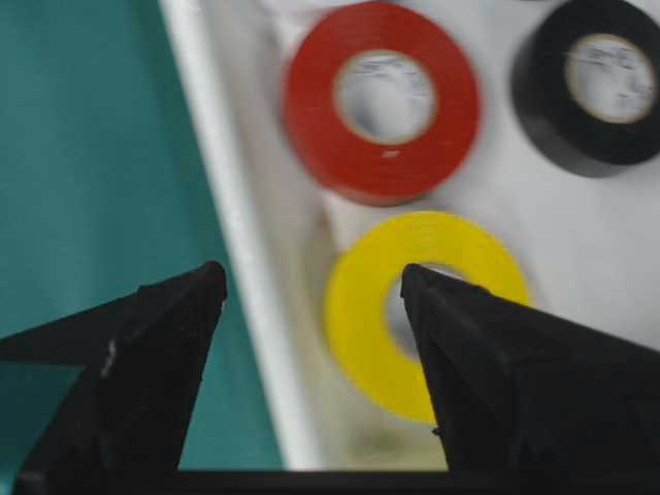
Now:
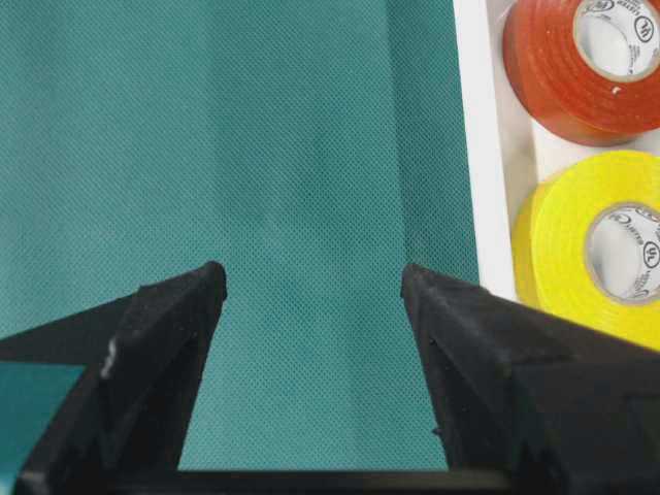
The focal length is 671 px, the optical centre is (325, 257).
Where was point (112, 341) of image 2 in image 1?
on the gripper
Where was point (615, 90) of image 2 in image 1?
[389, 154]
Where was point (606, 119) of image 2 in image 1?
[386, 183]
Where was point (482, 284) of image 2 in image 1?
[267, 384]
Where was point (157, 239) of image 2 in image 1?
out of view
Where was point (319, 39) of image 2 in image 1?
[94, 151]
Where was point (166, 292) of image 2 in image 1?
on the gripper
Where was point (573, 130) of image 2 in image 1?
[361, 197]
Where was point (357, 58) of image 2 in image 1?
[136, 162]
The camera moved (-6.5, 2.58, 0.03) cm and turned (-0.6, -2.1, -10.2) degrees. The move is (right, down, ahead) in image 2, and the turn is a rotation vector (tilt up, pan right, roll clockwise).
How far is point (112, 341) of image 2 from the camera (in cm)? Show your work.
Match in image 1: it moves with the camera, so can't triangulate
Estimated depth ≈ 9.6 cm
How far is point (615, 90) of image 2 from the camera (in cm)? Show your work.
Match in image 1: (389, 154)
Lens distortion: small
With the camera's turn undone = (389, 154) rotated by (0.6, 2.1, 10.2) degrees = (432, 162)
Parallax in x = 432 − 615 = -183 px
Pixels from centre = 432 − 325 = 107 px
Depth = (focal length × move right − pixels from centre × move ahead) ÷ parallax = (671 × (-6.5) − 107 × 0.03) ÷ (-183) = (-4361.5 − 3.21) ÷ (-183) = -4364.71 ÷ (-183) = 23.9 cm
